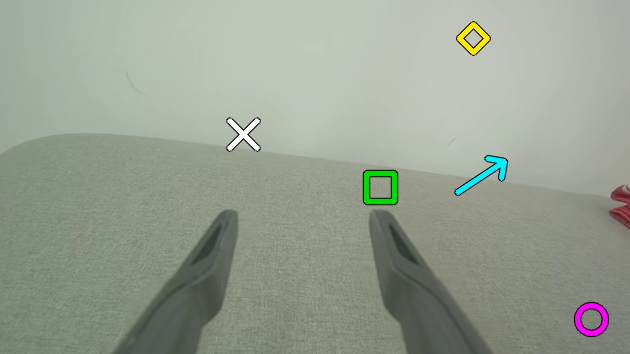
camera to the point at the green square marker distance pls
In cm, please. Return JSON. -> {"value_cm": 38.5}
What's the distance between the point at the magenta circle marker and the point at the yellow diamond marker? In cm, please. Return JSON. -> {"value_cm": 44.0}
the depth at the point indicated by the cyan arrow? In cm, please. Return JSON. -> {"value_cm": 65.5}
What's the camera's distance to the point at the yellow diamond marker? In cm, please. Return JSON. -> {"value_cm": 54.0}
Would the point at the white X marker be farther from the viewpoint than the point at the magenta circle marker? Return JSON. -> {"value": true}
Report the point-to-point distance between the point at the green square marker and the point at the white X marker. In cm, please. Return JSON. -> {"value_cm": 30.0}
